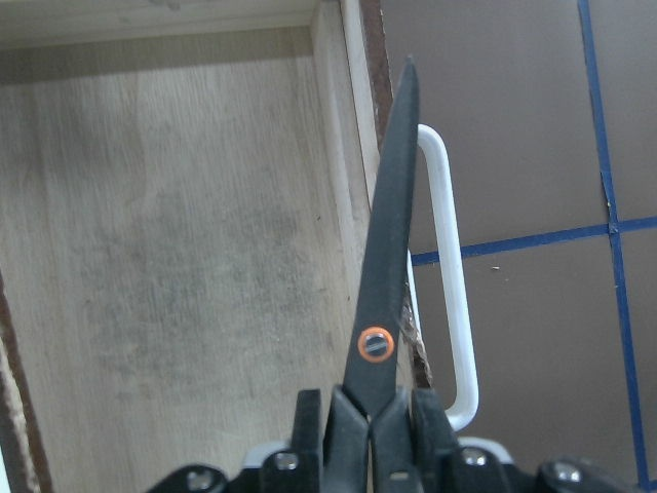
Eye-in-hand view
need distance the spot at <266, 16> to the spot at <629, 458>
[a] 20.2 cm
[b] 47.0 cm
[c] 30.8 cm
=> b
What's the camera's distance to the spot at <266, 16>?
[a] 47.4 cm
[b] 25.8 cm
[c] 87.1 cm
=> b
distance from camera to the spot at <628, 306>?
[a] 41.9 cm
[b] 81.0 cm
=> a
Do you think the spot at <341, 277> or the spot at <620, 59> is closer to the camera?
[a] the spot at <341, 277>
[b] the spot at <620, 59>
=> a
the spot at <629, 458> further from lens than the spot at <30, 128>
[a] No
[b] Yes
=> b
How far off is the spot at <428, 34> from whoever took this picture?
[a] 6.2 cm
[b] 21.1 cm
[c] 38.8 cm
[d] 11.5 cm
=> c
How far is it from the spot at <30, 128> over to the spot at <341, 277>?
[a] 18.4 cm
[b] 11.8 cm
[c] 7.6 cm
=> a
